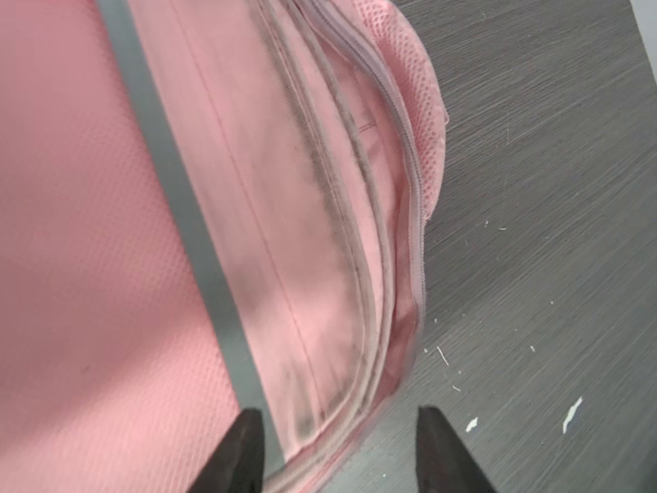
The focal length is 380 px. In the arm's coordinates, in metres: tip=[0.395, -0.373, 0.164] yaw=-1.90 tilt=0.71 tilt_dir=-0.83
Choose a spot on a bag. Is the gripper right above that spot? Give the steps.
Bag: pixel (114, 140)
Going straight down, the gripper lands at: (236, 343)
Error right in the picture ≈ -0.058 m
Error up in the picture ≈ 0.079 m
Picture right, in the arm's axes = (cos(yaw), sin(yaw)) = (cos(-1.90), sin(-1.90)) = (-0.323, -0.946)
Picture up, in the arm's axes = (-sin(yaw), cos(yaw)) = (0.946, -0.323)
Move = error right · picture right + error up · picture up = -0.058 · (-0.323, -0.946) + 0.079 · (0.946, -0.323) = (0.093, 0.029) m
New position = tip + move = (0.395, -0.373) + (0.093, 0.029) = (0.488, -0.344) m
Length of the move = √(0.093² + 0.029²) = 0.097 m
Lined up (within 0.02 m)? 0.097 ≥ 0.02, so no
